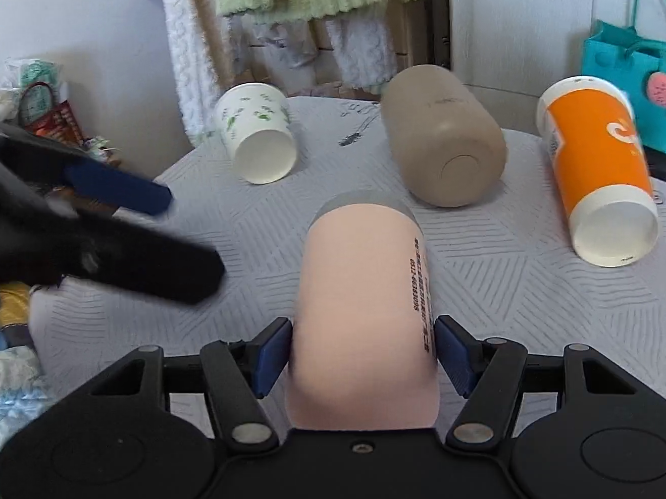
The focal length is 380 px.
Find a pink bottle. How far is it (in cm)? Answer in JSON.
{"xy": [363, 365], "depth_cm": 11.4}
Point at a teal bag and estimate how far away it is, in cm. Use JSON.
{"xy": [663, 117], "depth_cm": 52.8}
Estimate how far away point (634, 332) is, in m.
0.17
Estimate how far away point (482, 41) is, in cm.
80.7
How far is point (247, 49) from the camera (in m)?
1.26
